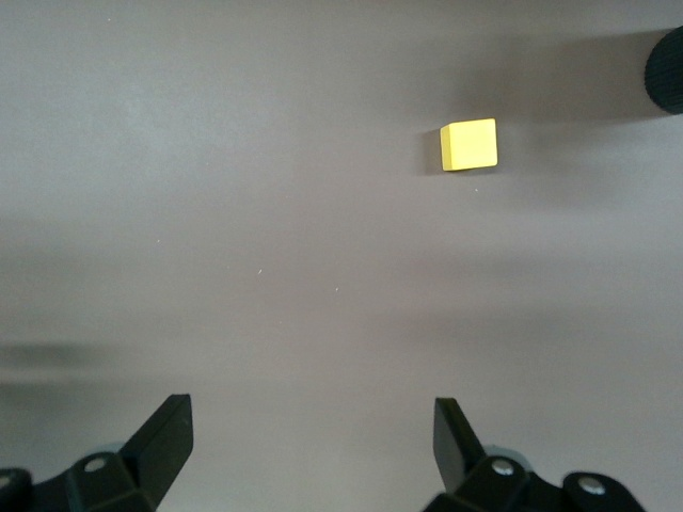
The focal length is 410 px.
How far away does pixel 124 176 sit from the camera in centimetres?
50.2

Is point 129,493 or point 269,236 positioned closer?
point 129,493

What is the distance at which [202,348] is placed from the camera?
0.54 m

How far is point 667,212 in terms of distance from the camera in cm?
50.8

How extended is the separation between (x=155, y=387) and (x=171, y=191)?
0.27m

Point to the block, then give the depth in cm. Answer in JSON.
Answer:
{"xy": [469, 146], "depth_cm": 44.3}

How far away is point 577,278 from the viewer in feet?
1.72

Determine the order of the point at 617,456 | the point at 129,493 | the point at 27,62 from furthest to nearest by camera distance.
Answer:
1. the point at 617,456
2. the point at 27,62
3. the point at 129,493

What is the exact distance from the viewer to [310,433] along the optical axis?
566mm

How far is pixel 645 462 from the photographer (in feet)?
1.87

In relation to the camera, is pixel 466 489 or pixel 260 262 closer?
pixel 466 489

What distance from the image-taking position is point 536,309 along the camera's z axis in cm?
53.2

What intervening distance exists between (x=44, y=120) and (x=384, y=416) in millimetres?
567

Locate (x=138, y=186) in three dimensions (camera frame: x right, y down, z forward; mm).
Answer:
(-253, -88, 504)

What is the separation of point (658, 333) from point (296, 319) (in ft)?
1.56

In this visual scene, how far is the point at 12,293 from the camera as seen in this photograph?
0.53 meters

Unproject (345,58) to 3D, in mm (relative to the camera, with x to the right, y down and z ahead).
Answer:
(1, -231, 476)

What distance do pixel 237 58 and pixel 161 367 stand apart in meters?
0.40
